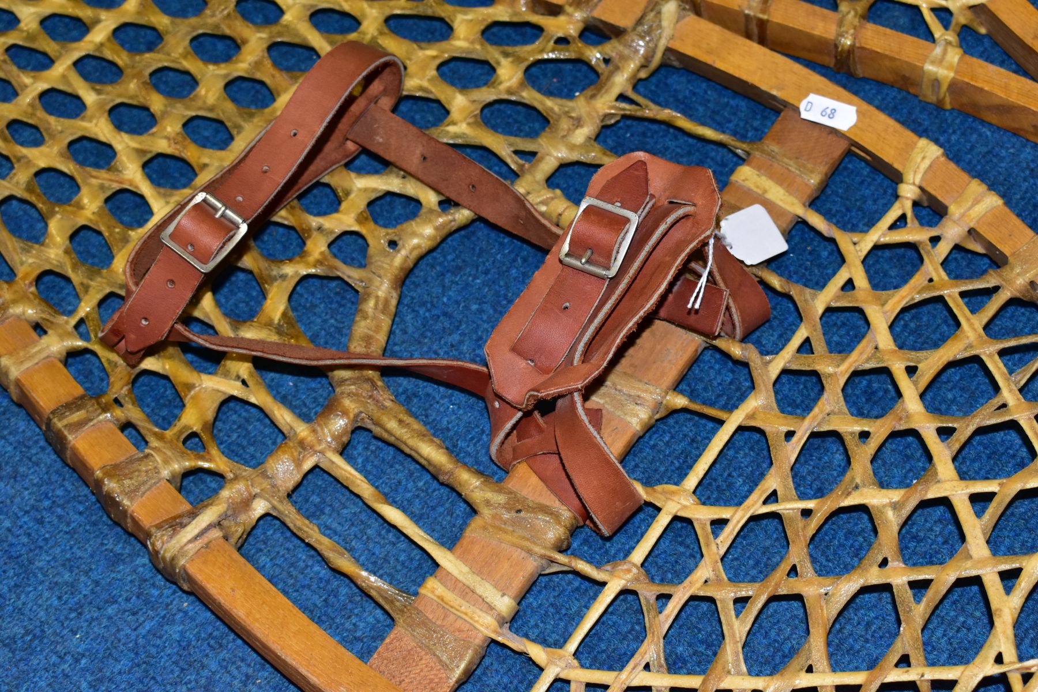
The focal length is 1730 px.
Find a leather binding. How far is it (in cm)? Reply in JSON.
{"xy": [537, 332], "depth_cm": 75.8}
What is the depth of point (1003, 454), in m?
0.848
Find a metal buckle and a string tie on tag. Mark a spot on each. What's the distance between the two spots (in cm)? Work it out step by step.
Metal buckle: at (216, 214), depth ≈ 78.5 cm
String tie on tag: at (703, 279), depth ≈ 77.0 cm
Offset in the image plane ≈ 22.2 cm
Depth offset = 78.5 − 77.0 = 1.5 cm
Distance = √(offset in the image plane² + depth offset²) = √(22.2² + 1.5²) = 22.3 cm
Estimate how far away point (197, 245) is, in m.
0.779
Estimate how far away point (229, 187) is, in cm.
79.8
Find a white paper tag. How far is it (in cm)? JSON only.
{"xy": [752, 234], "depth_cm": 82.4}
